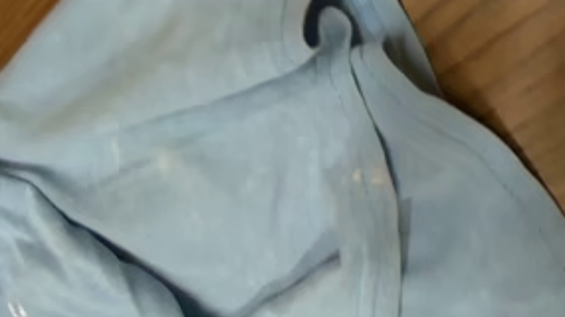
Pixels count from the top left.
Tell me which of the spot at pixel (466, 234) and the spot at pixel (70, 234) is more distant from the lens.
Farther: the spot at pixel (70, 234)
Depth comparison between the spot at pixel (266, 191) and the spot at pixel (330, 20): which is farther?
The spot at pixel (266, 191).
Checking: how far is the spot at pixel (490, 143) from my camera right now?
Estimated at 20.1 centimeters.
